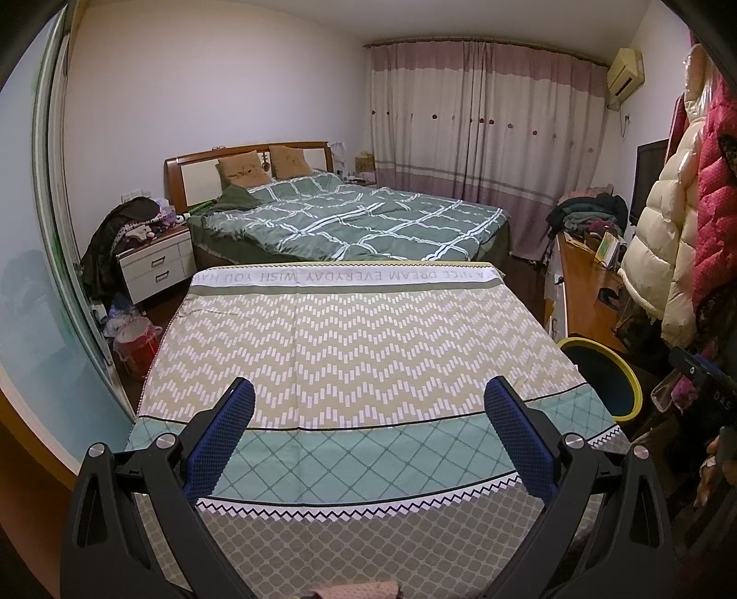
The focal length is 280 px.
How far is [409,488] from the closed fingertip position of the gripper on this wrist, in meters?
0.16

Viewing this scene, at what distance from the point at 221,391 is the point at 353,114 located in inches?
147.84

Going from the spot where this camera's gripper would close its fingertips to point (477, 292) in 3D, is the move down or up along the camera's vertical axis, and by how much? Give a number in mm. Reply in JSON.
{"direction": "up", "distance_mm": 58}

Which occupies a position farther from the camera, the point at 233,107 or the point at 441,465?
the point at 233,107

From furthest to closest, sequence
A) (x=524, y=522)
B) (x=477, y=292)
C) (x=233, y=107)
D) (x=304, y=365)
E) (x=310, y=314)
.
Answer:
1. (x=233, y=107)
2. (x=477, y=292)
3. (x=310, y=314)
4. (x=304, y=365)
5. (x=524, y=522)

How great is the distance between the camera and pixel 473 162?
8.927 ft

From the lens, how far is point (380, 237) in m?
1.28

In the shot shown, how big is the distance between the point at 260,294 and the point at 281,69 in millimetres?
2905

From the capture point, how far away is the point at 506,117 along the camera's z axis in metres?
2.27

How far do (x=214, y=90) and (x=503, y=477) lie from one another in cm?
287.1

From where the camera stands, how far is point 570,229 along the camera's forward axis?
1.80 m

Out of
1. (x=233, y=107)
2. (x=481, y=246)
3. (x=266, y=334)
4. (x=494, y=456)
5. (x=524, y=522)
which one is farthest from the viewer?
(x=233, y=107)

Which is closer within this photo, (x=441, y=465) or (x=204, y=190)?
(x=441, y=465)

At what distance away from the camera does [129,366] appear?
3.497ft

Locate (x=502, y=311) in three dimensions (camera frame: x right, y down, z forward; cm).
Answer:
(25.2, 1.4, 48.1)

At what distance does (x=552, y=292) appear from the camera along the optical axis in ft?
5.08

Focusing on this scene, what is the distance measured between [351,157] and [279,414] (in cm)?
368.9

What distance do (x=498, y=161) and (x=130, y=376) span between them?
3.65 m

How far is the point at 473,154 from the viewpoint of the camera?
2.68 meters

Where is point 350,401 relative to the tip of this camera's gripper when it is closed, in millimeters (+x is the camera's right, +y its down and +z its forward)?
(-17, 74, 173)

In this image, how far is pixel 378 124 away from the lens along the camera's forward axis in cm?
312.3

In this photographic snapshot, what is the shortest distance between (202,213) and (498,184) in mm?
2867

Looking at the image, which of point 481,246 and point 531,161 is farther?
point 531,161

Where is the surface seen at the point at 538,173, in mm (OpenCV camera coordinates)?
(1816, -1373, 2349)

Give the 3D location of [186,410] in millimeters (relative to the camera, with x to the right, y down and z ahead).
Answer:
(-207, 124, 263)

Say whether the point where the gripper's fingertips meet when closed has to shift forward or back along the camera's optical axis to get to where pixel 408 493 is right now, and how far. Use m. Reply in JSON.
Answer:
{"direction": "forward", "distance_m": 0.080}

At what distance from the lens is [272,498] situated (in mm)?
197
